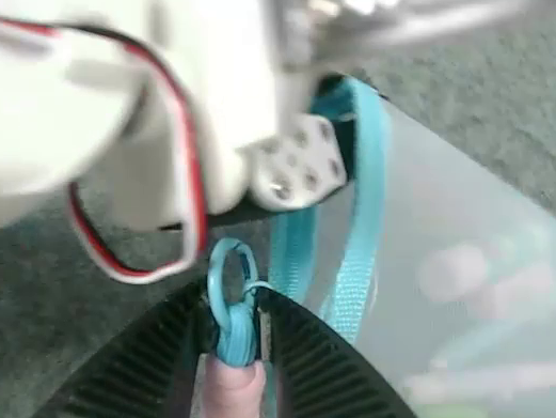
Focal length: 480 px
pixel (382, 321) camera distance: 251 mm.
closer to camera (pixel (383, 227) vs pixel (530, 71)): Pixel (383, 227).
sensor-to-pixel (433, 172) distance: 282 mm.
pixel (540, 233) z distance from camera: 292 mm.
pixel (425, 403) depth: 246 mm.
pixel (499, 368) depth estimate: 263 mm.
